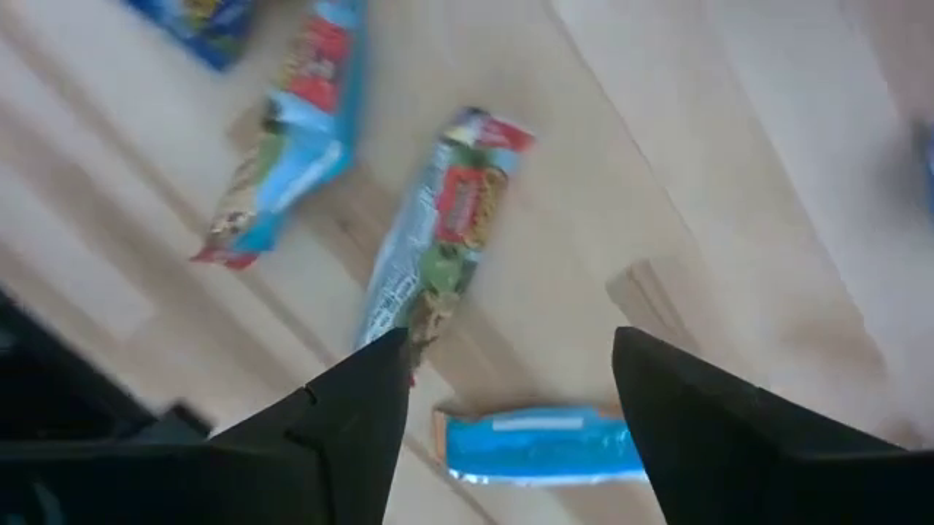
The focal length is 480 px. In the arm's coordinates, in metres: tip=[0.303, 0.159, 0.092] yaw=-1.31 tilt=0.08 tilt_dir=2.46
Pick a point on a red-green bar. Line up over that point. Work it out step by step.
Red-green bar: at (438, 235)
Where the gripper would land: (508, 214)
Error right in the picture ≈ -0.027 m
Error up in the picture ≈ -0.003 m
Picture right, in the arm's axes = (cos(yaw), sin(yaw)) = (cos(-1.31), sin(-1.31)) = (0.258, -0.966)
Picture up, in the arm's axes = (-sin(yaw), cos(yaw)) = (0.966, 0.258)
Move = error right × picture right + error up × picture up = -0.027 × (0.258, -0.966) + (-0.003) × (0.966, 0.258) = (-0.010, 0.025) m
Goal = tip + move = (0.303, 0.159) + (-0.010, 0.025) = (0.293, 0.184) m
Length of the move = √((-0.010)² + 0.025²) = 0.027 m
Already lined up (within 0.02 m)? 0.027 ≥ 0.02, so no
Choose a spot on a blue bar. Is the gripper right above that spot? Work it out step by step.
Blue bar: at (540, 445)
Where the gripper would land: (508, 214)
Error right in the picture ≈ 0.019 m
Error up in the picture ≈ -0.111 m
Picture right, in the arm's axes = (cos(yaw), sin(yaw)) = (cos(-1.31), sin(-1.31)) = (0.258, -0.966)
Picture up, in the arm's axes = (-sin(yaw), cos(yaw)) = (0.966, 0.258)
Move = error right × picture right + error up × picture up = 0.019 × (0.258, -0.966) + (-0.111) × (0.966, 0.258) = (-0.102, -0.047) m
Goal = tip + move = (0.303, 0.159) + (-0.102, -0.047) = (0.201, 0.112) m
Length of the move = √((-0.102)² + (-0.047)²) = 0.112 m
Lined up (within 0.02 m)? 0.112 ≥ 0.02, so no
